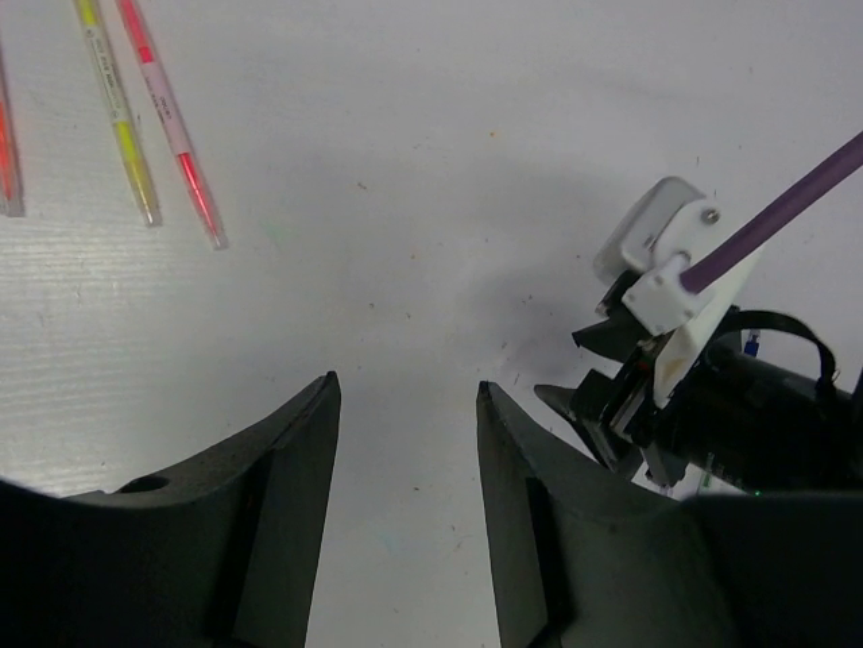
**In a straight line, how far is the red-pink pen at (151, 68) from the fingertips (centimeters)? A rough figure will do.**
I estimate 25 centimeters.

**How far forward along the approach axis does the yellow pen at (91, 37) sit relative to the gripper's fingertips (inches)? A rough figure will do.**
That'd be 8 inches.

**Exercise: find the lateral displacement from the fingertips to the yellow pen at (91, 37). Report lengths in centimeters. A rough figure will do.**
It's 17 centimeters to the left.

